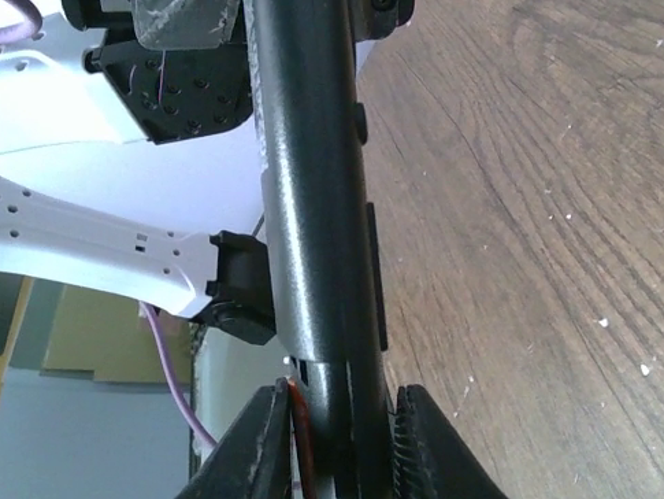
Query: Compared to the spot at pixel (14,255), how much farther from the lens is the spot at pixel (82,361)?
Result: 292.1 centimeters
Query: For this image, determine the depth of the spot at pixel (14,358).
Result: 329.7 centimeters
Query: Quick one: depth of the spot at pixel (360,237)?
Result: 7.1 centimeters
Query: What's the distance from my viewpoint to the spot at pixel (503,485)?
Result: 32.5 centimeters
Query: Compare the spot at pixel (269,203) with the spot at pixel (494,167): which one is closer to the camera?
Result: The spot at pixel (269,203)
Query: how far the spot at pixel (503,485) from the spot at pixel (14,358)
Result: 362.4 centimeters
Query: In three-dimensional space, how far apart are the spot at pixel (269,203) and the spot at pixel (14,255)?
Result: 37.3 centimeters
